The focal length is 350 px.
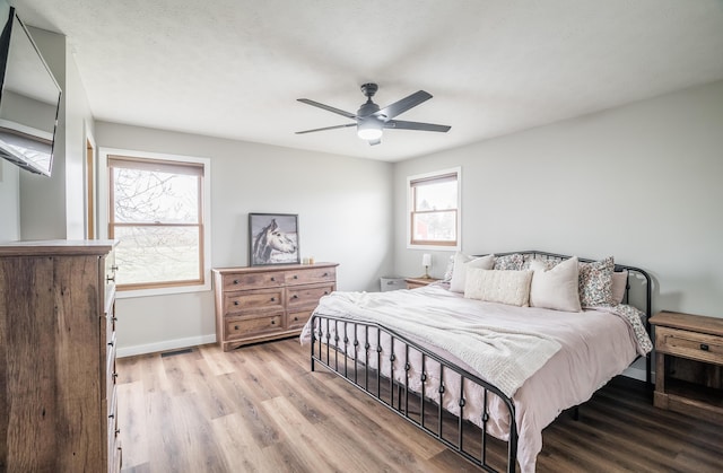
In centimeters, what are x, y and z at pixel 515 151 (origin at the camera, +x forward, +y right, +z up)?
(416, 185, 101)

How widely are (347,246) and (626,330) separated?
3.59m

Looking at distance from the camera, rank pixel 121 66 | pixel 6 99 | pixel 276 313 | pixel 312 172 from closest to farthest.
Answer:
pixel 6 99, pixel 121 66, pixel 276 313, pixel 312 172

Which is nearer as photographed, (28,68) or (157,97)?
(28,68)

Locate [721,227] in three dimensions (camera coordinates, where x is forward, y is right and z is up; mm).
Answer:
(2770, 2868, 72)

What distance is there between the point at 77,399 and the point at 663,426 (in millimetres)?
3401

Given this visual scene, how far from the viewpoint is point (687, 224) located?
115 inches

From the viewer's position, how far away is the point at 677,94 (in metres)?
2.97

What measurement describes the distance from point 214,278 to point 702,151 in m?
4.96

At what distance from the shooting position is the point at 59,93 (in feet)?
6.14

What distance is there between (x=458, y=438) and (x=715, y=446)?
1.60 metres

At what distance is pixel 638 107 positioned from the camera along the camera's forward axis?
3193 millimetres

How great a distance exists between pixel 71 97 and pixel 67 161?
1.72ft

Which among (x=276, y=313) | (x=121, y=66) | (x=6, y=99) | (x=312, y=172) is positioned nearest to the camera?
(x=6, y=99)

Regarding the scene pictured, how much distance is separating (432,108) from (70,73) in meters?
2.79

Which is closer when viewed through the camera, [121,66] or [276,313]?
[121,66]

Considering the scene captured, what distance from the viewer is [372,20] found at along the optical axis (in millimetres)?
1953

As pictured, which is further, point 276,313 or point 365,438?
point 276,313

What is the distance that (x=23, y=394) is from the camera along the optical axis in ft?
3.64

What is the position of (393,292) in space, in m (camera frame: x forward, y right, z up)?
(3.74, 0.35, -0.61)

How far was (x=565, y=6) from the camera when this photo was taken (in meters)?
1.85

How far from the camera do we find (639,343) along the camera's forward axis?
278 centimetres

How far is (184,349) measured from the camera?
13.2 feet
